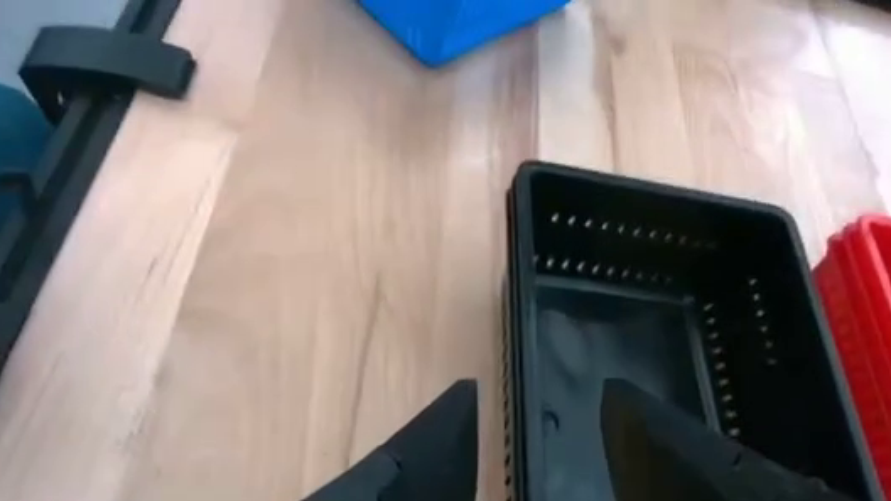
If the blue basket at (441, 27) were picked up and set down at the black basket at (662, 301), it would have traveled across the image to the right.
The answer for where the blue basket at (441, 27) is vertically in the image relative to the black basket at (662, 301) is up.
